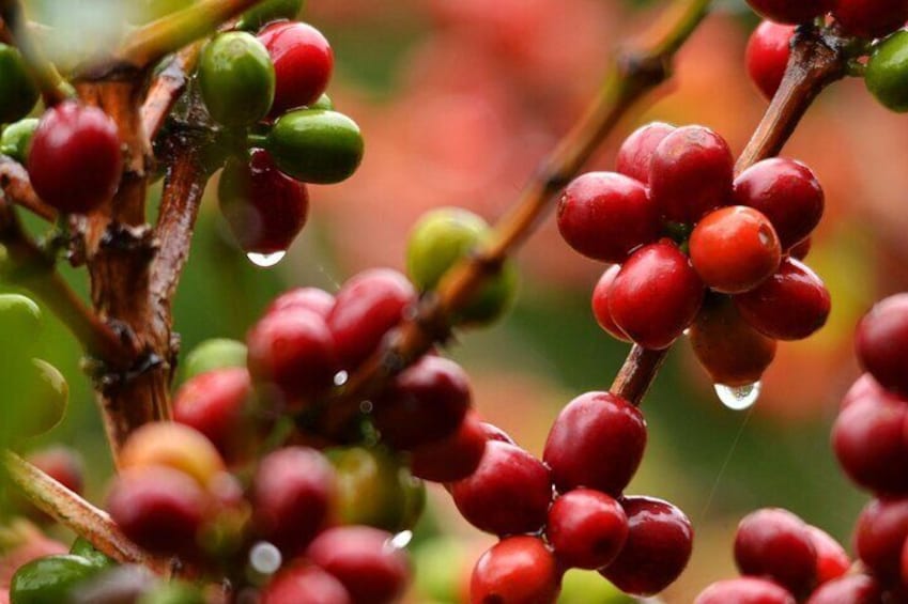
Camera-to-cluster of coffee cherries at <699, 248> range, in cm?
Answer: ~37.1 cm.
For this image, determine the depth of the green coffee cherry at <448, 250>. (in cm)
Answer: ~32.2 cm.
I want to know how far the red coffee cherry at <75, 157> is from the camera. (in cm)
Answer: ~31.3 cm.
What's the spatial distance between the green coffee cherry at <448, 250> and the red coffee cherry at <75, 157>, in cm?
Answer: ~4.9 cm.
